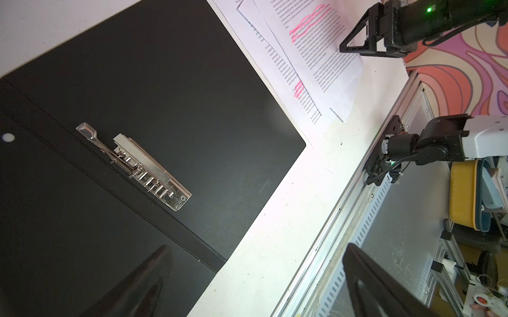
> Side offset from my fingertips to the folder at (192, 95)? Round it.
left: 8 centimetres
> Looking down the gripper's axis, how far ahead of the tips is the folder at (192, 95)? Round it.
approximately 19 centimetres
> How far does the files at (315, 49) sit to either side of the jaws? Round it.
right: 13 centimetres
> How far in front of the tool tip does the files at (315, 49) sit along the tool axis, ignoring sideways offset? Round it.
approximately 35 centimetres
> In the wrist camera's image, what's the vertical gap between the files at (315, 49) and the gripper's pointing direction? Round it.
up: 11 centimetres
